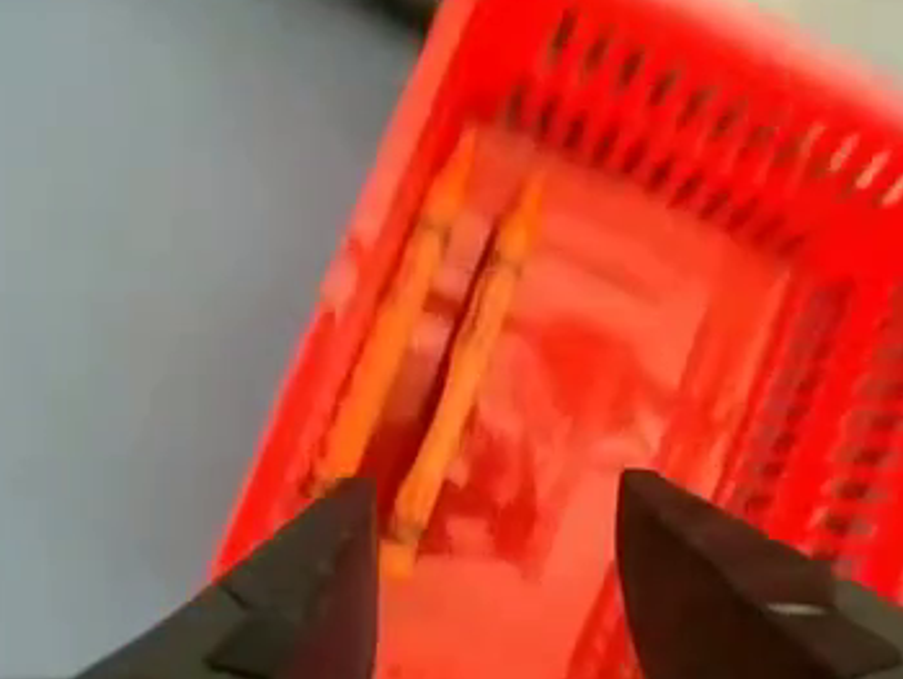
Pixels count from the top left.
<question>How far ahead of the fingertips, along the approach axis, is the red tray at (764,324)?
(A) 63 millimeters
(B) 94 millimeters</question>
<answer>B</answer>
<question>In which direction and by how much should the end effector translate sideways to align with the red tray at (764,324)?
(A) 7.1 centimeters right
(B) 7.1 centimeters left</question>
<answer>A</answer>
